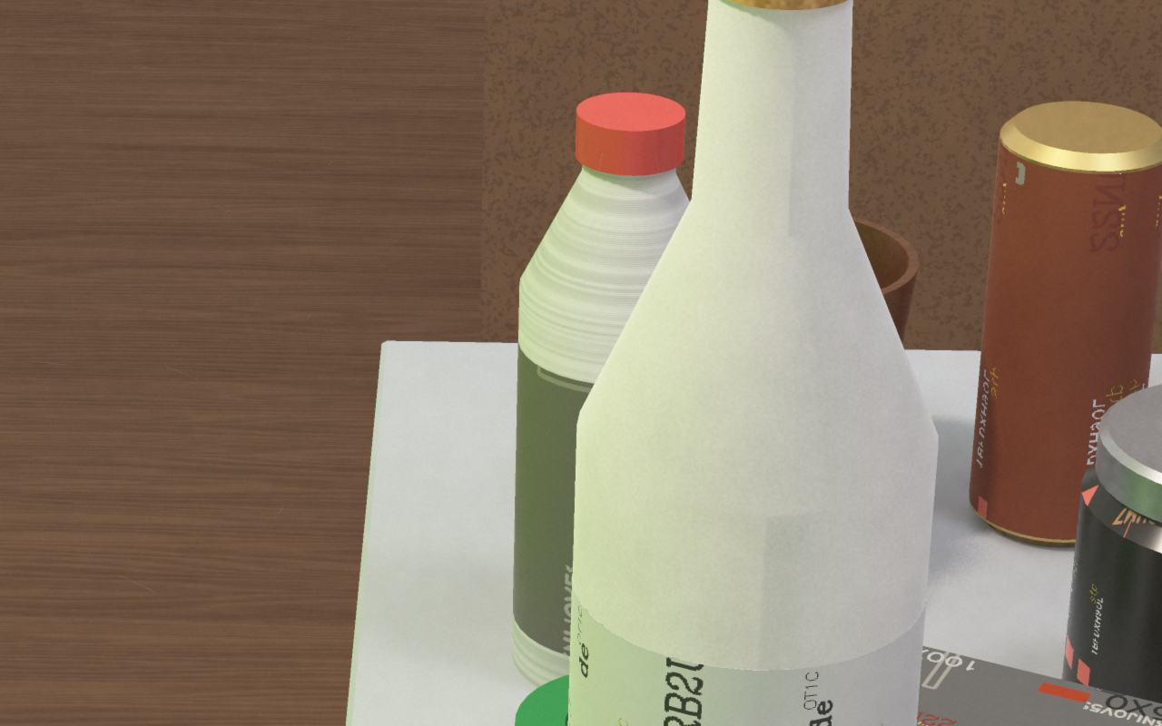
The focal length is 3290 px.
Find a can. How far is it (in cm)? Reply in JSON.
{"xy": [1063, 307], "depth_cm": 100.6}
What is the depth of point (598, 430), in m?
0.68
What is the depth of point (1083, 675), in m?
0.91
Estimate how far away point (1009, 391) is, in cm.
102.7
